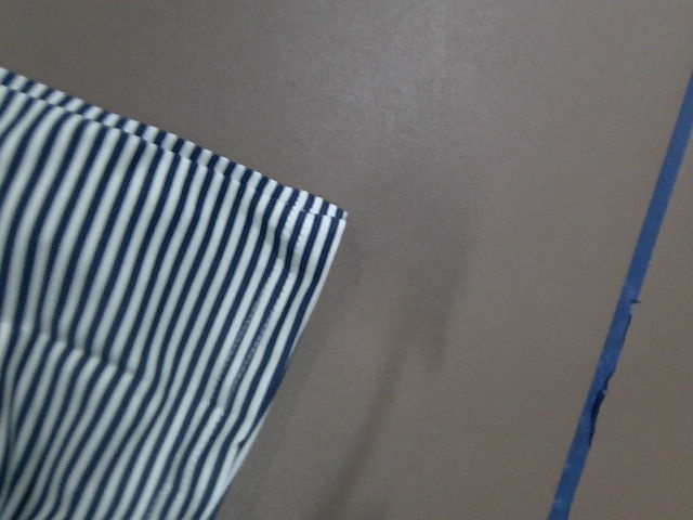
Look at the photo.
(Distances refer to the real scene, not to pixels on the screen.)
Now find how far pixel (x=556, y=241) is from pixel (x=108, y=492). No need to be exact.
Answer:
about 20 cm
Now find how far pixel (x=39, y=451) is from pixel (x=415, y=301). No need to be exact.
Answer:
about 14 cm
Now find how far pixel (x=329, y=339) is from pixel (x=526, y=143). No need to be exact.
Answer:
about 12 cm
Pixel (x=415, y=301) vs pixel (x=108, y=492): is the first one nearer the camera? True or false?
Answer:
false
Work out which of pixel (x=39, y=451) and pixel (x=556, y=241) is closer to the camera.
Answer:
pixel (x=39, y=451)
